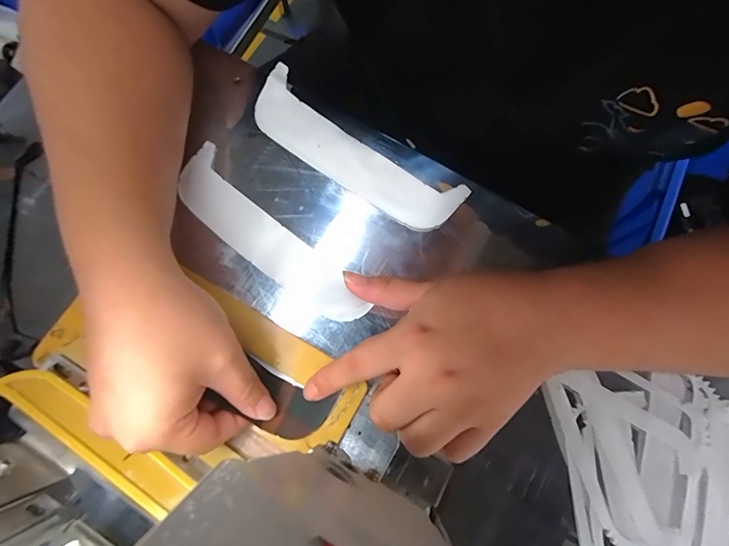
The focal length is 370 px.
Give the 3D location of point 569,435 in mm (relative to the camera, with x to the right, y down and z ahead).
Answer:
(148, 117, 267)

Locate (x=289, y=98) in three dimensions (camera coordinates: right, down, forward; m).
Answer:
(-0.066, -0.152, 0.324)

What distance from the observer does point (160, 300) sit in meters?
0.20

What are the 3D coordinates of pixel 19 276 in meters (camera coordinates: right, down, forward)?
(-0.274, 0.003, 0.294)

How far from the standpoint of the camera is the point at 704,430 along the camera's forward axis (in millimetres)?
259

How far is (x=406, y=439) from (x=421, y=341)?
6.1 cm

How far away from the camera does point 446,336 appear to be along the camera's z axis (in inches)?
8.44

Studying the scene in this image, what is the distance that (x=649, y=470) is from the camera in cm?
25.9

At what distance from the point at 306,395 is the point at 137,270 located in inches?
5.22

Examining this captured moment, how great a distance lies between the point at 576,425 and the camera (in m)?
0.27

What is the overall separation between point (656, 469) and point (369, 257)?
9.96 inches

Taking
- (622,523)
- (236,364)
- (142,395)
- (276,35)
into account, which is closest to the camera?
(142,395)

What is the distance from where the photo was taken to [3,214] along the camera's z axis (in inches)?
11.94

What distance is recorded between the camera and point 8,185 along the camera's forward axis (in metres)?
0.31

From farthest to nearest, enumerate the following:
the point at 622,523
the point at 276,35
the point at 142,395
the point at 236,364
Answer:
the point at 276,35 > the point at 622,523 > the point at 236,364 > the point at 142,395

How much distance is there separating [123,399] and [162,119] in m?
0.19

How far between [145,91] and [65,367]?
0.20 meters

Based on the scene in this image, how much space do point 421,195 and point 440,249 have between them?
0.355ft

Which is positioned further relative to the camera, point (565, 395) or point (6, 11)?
point (6, 11)

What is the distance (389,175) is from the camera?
1.017 ft

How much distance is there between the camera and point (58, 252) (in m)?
0.30

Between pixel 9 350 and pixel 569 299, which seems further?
pixel 9 350

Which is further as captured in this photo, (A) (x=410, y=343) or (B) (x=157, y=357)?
(A) (x=410, y=343)
